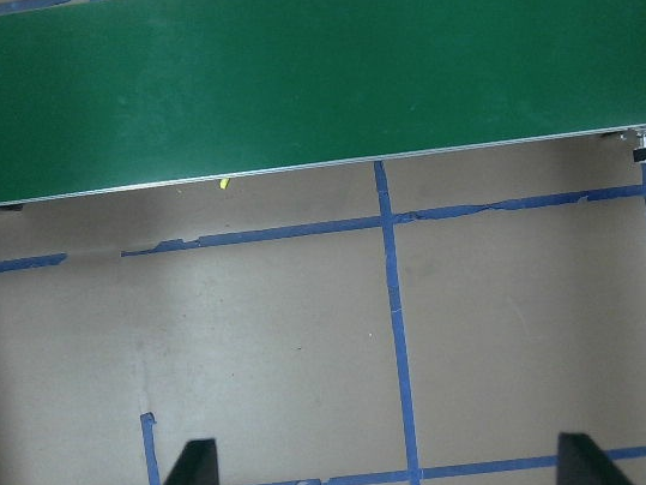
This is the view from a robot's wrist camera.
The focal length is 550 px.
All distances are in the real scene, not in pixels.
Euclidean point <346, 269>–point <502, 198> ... 15.8 centimetres
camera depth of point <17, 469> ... 54.6 centimetres
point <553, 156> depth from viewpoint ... 50.0 centimetres
